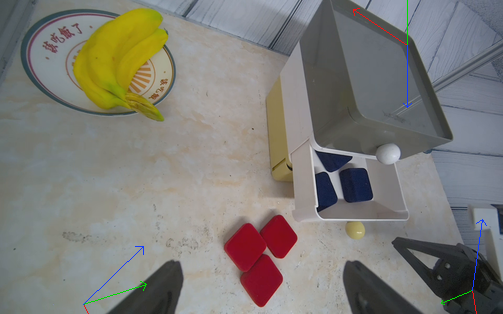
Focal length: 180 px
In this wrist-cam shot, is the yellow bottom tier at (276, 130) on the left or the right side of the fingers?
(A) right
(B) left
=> A
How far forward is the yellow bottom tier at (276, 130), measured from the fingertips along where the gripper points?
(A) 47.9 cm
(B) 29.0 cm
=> B
